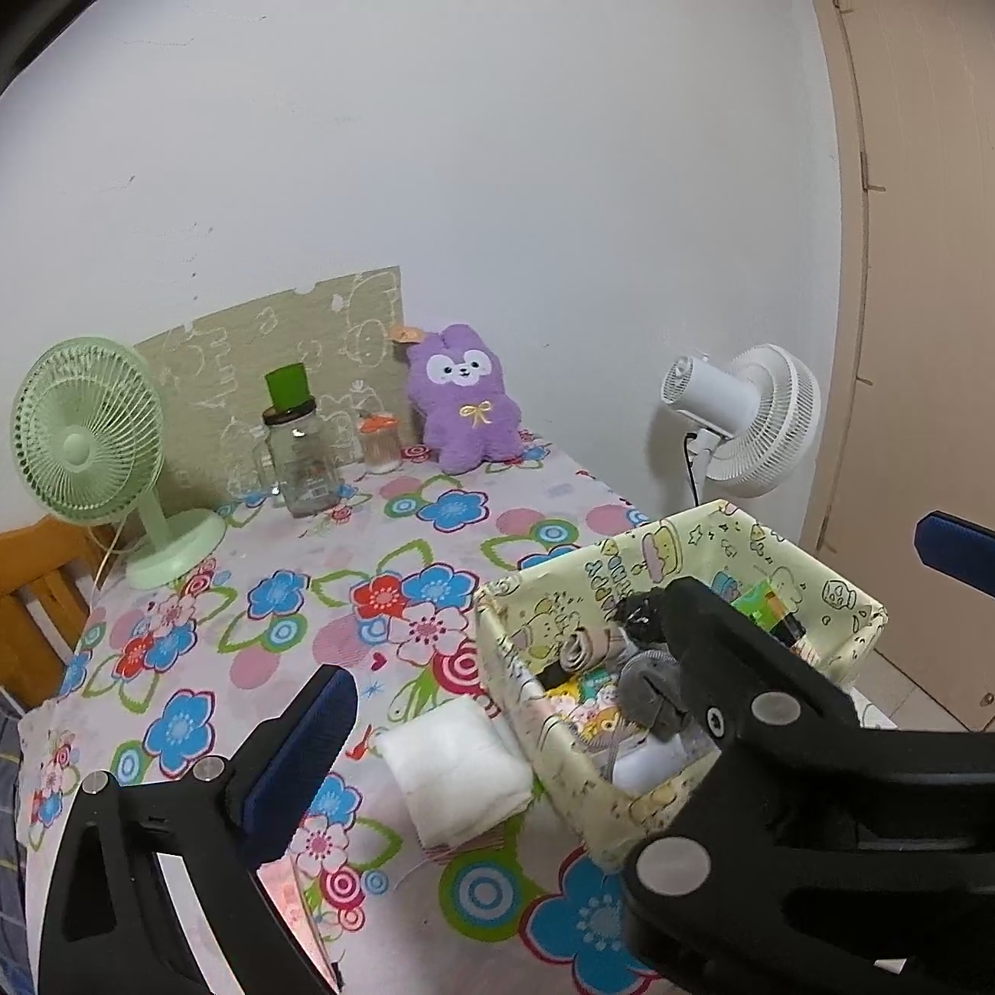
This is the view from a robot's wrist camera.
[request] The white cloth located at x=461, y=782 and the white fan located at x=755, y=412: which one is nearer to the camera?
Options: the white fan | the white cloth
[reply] the white cloth
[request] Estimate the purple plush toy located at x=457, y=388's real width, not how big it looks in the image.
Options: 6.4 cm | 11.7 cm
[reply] 11.7 cm
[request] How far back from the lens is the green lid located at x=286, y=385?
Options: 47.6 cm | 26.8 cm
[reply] 47.6 cm
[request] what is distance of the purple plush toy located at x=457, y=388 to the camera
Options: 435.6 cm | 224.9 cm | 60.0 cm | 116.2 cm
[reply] 60.0 cm
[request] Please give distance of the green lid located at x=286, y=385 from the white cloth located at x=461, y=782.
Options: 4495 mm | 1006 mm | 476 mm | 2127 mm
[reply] 476 mm
